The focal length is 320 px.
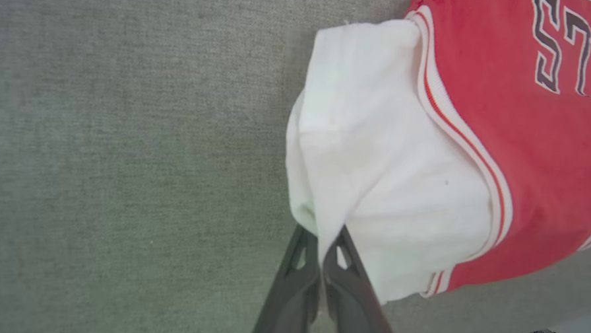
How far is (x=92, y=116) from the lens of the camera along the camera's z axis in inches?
5.61

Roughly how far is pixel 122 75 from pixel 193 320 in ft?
0.374

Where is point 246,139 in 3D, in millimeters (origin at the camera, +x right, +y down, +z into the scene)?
(-23, -12, 154)

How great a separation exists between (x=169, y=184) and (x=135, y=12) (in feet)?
0.251

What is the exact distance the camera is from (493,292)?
8.67 inches

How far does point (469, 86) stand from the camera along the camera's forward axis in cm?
16.9

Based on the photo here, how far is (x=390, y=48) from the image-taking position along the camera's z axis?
0.151 metres

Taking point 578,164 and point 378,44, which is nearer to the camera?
point 378,44

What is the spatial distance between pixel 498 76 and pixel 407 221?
10.9cm

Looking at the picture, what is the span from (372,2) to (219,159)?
0.372 feet

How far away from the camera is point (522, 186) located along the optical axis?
0.162m

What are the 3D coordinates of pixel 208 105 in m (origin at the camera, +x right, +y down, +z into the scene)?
(-0.039, -0.028, 0.150)

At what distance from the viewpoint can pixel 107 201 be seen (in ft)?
0.472

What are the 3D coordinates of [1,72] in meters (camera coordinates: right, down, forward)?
(-0.119, -0.038, 0.136)

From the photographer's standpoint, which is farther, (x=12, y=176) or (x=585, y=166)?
(x=585, y=166)

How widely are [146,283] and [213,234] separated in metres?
0.036

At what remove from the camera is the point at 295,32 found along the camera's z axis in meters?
0.159

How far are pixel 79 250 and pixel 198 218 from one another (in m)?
0.050

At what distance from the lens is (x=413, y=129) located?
152 mm

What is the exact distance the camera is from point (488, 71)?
0.573ft
